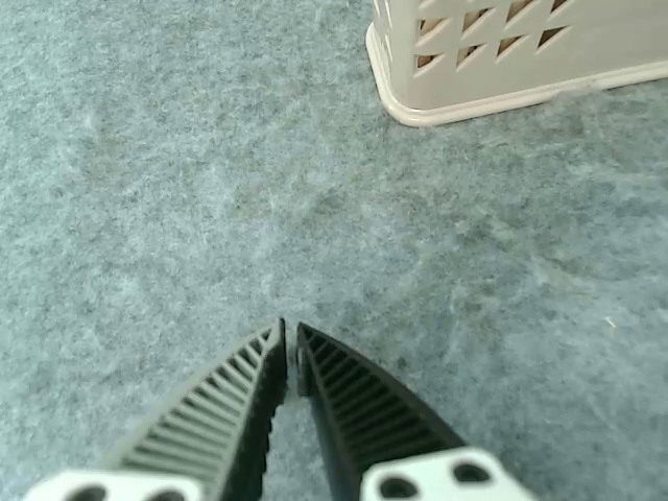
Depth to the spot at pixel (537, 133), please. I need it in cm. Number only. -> 17.4
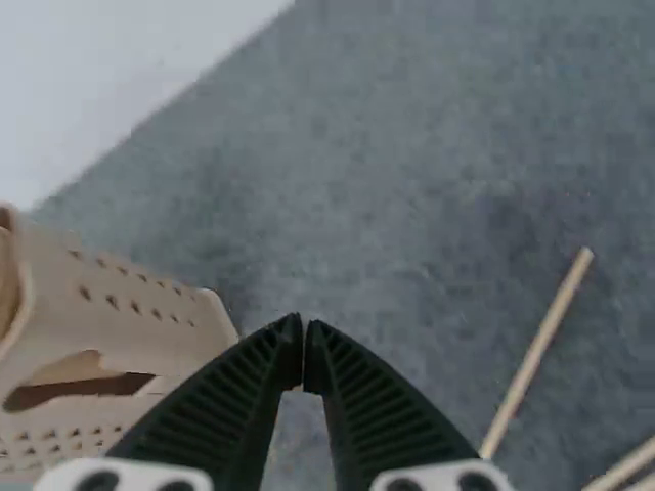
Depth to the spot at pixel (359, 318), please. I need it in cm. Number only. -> 29.8
